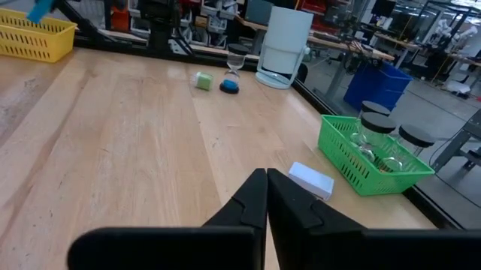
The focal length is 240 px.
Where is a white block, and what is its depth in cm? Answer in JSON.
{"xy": [311, 180], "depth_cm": 33.2}
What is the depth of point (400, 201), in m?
0.367
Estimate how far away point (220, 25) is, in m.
2.039
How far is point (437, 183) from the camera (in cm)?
197.4
